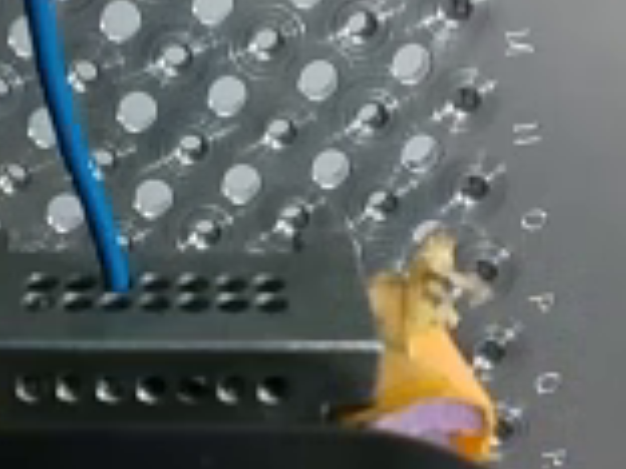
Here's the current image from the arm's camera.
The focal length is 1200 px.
The camera sees the surface at column 559, row 354 at a depth of 29.1cm.
The camera depth at the surface at column 503, row 174 is 27.6cm.
The surface at column 146, row 122 appears at a camera distance of 26.2cm.
From the viewpoint of this photo, the surface at column 575, row 170 is 27.7cm away.
The distance from the surface at column 507, row 242 to the surface at column 459, row 54 is 4.5cm.
The photo places the surface at column 507, row 242 at a depth of 28.1cm.
The surface at column 523, row 318 appears at a camera distance of 28.7cm.
